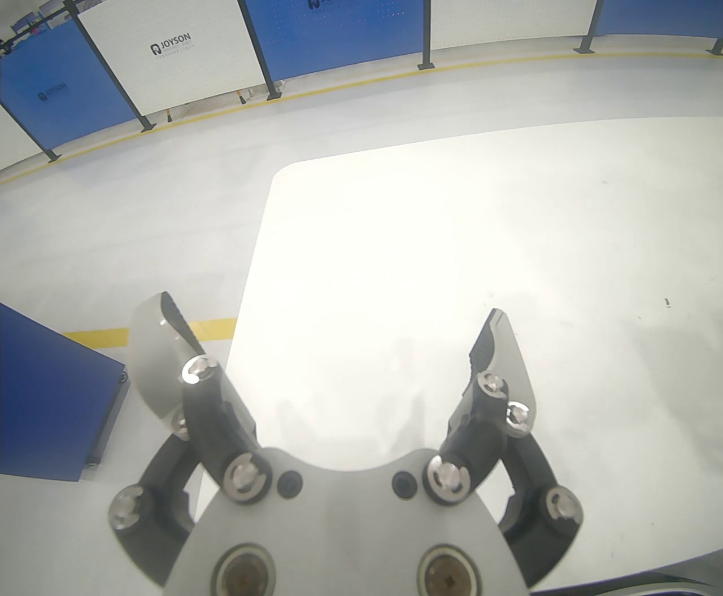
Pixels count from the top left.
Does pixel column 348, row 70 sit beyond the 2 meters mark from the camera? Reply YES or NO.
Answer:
YES
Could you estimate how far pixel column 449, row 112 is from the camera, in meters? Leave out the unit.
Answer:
1.937
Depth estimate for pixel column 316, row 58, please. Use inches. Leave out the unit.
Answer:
94.2
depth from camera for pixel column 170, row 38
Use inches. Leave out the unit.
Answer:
83.7
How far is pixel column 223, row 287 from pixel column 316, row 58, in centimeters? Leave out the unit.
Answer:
242.6
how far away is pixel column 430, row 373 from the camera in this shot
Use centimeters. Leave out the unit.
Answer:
26.1
